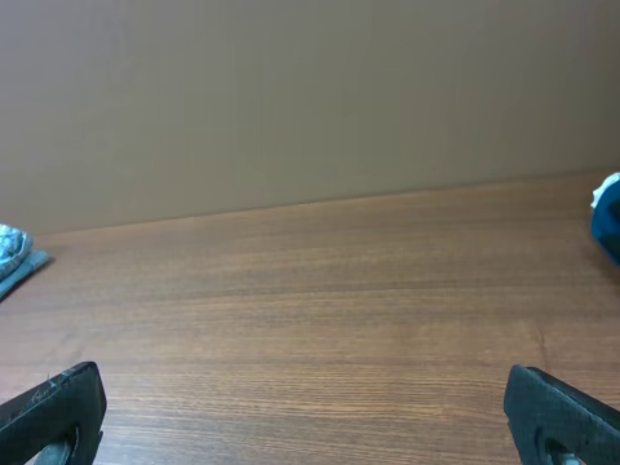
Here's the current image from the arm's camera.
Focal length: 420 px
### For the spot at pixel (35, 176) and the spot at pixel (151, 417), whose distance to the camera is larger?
The spot at pixel (35, 176)

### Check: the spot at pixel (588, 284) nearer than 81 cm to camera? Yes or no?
Yes

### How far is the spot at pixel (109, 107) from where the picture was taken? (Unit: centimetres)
~63.0 cm

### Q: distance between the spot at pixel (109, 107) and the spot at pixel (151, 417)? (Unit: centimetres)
~47.8 cm

